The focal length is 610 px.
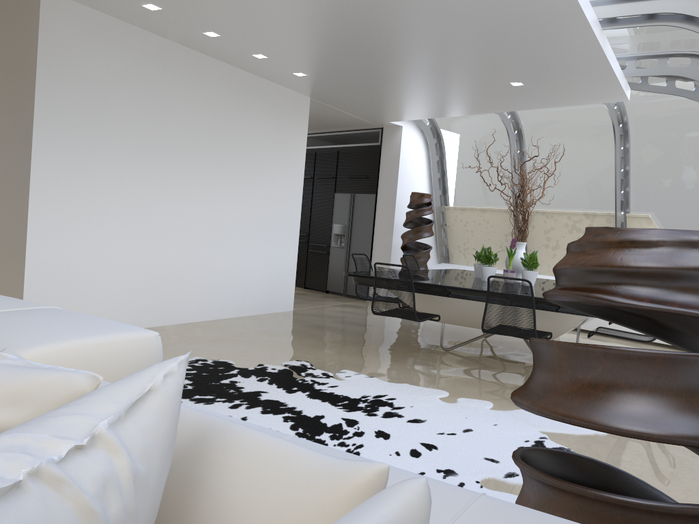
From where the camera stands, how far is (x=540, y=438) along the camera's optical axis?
365cm

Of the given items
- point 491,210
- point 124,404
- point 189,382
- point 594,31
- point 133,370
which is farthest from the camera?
point 491,210

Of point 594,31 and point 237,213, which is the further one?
point 237,213

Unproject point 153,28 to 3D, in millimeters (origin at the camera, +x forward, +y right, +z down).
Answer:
(5724, -1849, -2204)

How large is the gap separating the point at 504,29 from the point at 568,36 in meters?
0.54

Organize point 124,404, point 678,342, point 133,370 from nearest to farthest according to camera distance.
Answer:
point 124,404 < point 133,370 < point 678,342

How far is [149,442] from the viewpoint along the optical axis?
704 mm

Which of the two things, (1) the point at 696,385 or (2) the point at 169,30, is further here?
(2) the point at 169,30

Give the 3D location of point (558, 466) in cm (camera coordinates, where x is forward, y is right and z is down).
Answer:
(188, 65, 64)

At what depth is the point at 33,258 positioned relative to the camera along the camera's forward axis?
199 inches

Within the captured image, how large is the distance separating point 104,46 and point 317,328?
143 inches

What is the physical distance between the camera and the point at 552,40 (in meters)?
5.10

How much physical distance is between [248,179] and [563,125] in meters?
4.60

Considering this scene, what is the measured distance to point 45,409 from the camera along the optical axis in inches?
35.6

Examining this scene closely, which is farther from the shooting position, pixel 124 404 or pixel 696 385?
pixel 696 385

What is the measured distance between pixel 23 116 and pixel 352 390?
3518 mm

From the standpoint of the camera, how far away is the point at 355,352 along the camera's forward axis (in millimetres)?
5822

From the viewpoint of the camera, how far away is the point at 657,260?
4.54 ft

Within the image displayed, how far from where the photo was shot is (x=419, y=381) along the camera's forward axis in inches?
191

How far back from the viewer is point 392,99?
788cm

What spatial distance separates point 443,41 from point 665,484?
12.8ft

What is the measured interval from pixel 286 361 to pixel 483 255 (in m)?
2.41

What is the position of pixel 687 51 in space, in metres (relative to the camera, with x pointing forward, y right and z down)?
(6.08, 3.39, -2.11)
